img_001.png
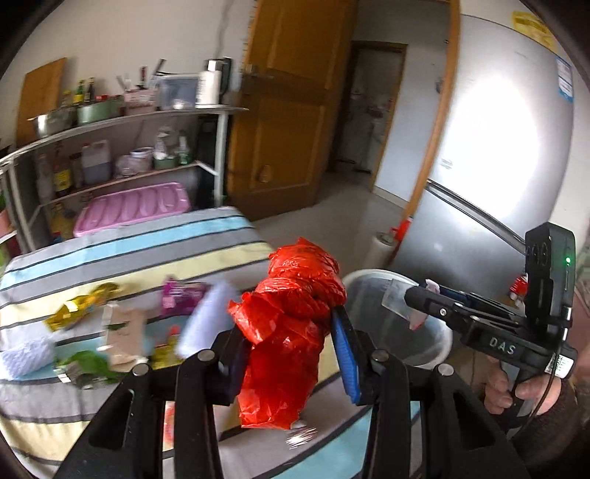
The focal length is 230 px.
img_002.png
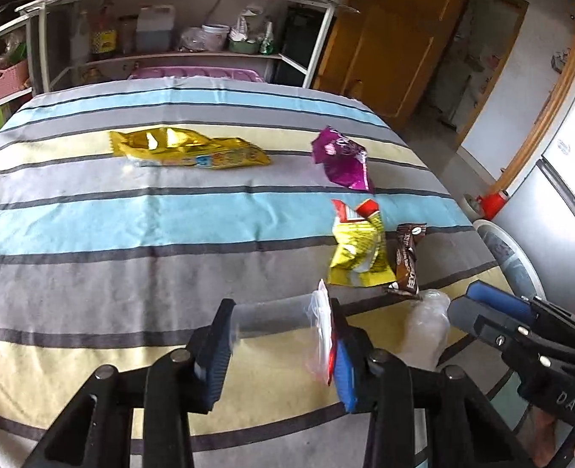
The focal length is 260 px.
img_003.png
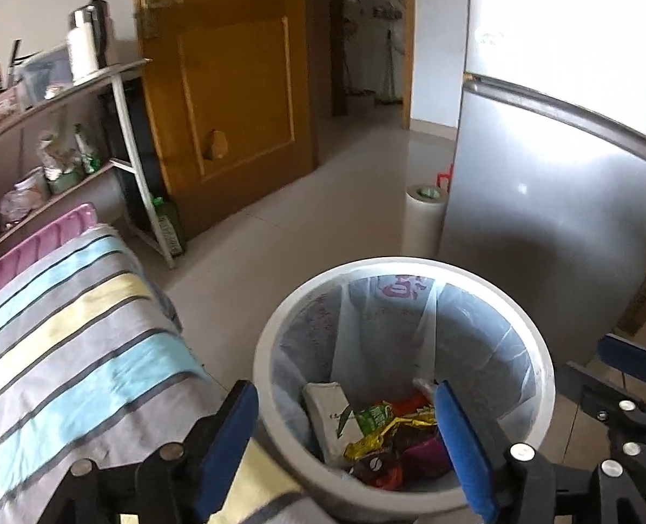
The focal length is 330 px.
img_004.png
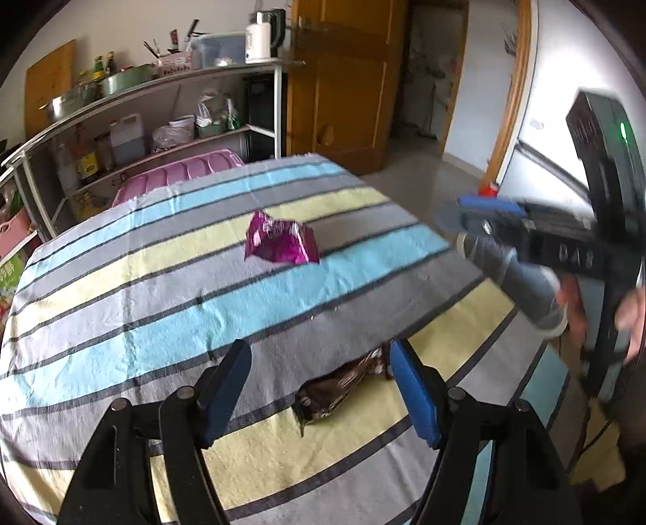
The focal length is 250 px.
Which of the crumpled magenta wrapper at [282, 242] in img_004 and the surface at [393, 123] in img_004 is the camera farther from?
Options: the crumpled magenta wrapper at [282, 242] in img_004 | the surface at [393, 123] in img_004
the surface at [393, 123] in img_004
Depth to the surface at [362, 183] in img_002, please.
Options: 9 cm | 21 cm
21 cm
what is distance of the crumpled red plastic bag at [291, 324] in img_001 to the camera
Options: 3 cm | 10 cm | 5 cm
10 cm
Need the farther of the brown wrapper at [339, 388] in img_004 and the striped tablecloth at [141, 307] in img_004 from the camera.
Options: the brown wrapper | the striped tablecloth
the striped tablecloth
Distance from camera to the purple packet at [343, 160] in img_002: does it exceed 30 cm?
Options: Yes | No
No
